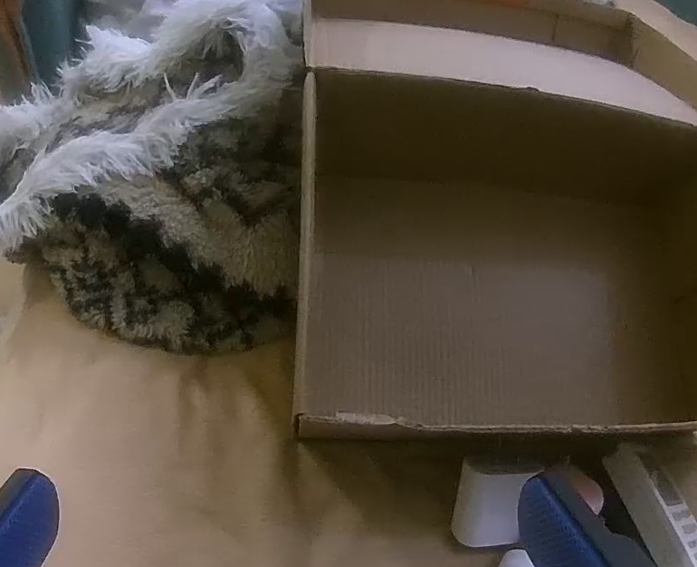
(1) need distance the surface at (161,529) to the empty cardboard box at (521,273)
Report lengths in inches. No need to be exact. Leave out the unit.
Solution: 11
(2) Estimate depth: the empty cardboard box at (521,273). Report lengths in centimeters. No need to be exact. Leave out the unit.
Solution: 36
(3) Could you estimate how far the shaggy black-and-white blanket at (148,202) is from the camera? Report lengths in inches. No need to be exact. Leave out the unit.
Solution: 13
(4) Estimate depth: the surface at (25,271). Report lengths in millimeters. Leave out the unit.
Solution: 386
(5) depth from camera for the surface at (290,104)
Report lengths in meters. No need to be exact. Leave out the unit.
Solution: 0.34
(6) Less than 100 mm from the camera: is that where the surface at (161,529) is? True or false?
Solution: false
